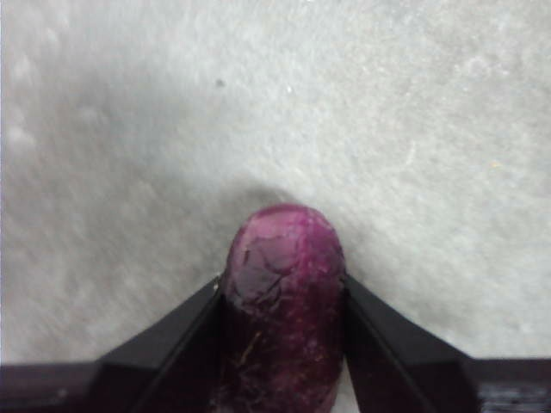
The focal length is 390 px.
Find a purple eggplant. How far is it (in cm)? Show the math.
Position in the image: (284, 274)
Opposite edges: (222, 306), (341, 312)
Span in pixels = sqrt((341 - 222)^2 + (312 - 306)^2) = 119 px
Actual span: about 3.4 cm
Distance = focal length * actual span / span in pixels = 390 * 3.4 / 119 = 11.1 cm
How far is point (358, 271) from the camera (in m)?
0.145
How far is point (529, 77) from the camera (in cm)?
15.1
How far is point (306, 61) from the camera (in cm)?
16.2
